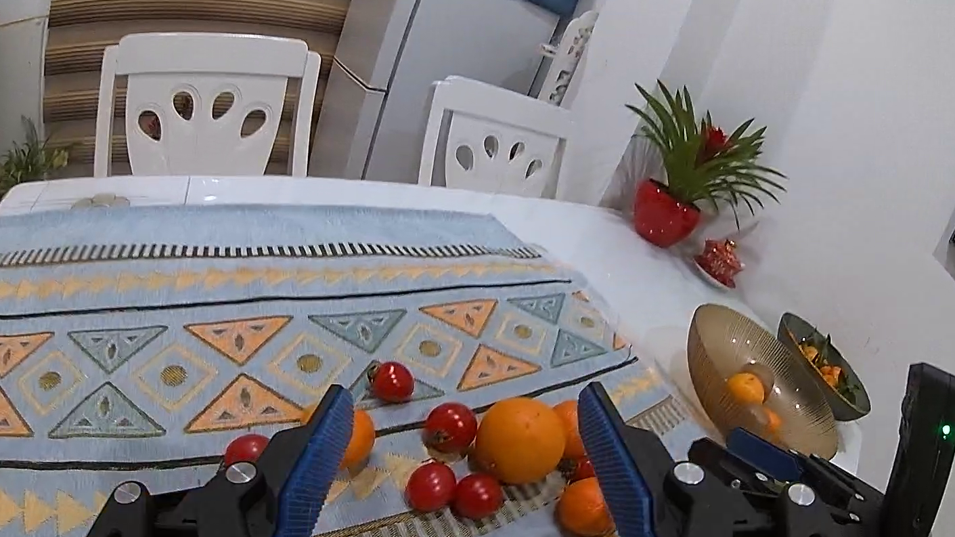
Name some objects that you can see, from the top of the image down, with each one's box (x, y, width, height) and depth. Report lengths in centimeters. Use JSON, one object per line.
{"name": "white chair", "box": [94, 33, 226, 144], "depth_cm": 51.0}
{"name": "white chair", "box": [419, 77, 153, 120], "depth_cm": 77.7}
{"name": "red potted plant", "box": [627, 81, 158, 166], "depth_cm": 73.7}
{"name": "red decorative ornament", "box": [634, 179, 67, 69], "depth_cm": 79.0}
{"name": "red decorative ornament", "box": [694, 240, 50, 49], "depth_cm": 74.7}
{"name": "gold mesh bowl", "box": [687, 304, 152, 155], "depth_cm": 50.1}
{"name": "red cherry tomato", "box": [368, 362, 47, 41], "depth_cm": 27.5}
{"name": "orange fruit", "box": [726, 372, 39, 32], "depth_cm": 41.1}
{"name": "orange fruit", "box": [472, 398, 95, 86], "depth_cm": 23.7}
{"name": "orange fruit", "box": [553, 400, 34, 60], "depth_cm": 27.4}
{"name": "red cherry tomato", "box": [423, 402, 55, 51], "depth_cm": 25.4}
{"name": "orange fruit", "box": [340, 410, 36, 59], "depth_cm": 22.4}
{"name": "red cherry tomato", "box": [223, 433, 46, 34], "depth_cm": 19.3}
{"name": "red cherry tomato", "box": [405, 462, 52, 51], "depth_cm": 21.9}
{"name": "red cherry tomato", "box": [453, 473, 51, 46], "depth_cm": 22.3}

